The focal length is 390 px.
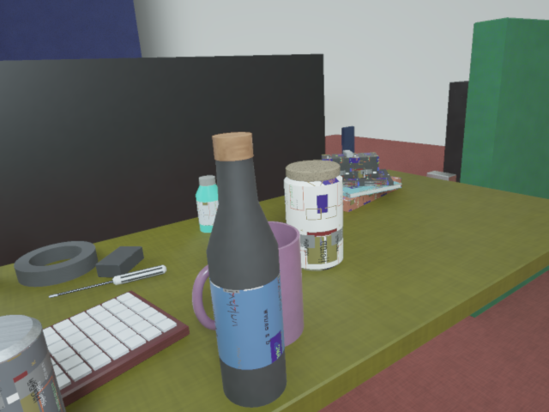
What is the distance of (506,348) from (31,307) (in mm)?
1451

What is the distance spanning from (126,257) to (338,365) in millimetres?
373

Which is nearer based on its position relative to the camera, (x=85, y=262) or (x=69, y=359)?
(x=69, y=359)

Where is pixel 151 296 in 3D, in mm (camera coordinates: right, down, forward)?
(-167, 123, 532)

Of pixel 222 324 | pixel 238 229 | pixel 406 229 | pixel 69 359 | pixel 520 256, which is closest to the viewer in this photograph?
pixel 238 229

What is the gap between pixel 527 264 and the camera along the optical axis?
560mm

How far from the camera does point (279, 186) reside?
130.6 centimetres

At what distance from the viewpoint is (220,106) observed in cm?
112.5

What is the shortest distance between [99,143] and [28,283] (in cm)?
47.7

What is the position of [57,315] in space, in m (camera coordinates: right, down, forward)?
(-0.278, 0.140, 0.501)

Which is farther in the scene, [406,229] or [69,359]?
[406,229]

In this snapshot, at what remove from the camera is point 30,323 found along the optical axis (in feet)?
0.802

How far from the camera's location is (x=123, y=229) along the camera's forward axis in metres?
1.048

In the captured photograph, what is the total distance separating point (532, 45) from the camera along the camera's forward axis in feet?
4.347

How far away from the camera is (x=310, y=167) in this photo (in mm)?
549

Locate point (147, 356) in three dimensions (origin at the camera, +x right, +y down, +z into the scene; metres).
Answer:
(-0.131, 0.156, 0.407)

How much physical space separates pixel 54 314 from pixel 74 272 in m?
0.102

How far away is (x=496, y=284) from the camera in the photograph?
0.518 m

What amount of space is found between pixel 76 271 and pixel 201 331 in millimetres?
267

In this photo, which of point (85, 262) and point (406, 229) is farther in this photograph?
point (406, 229)

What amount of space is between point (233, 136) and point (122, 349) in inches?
10.16

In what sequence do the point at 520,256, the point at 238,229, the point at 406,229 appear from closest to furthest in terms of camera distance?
the point at 238,229 < the point at 520,256 < the point at 406,229

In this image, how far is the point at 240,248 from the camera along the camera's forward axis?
0.299m
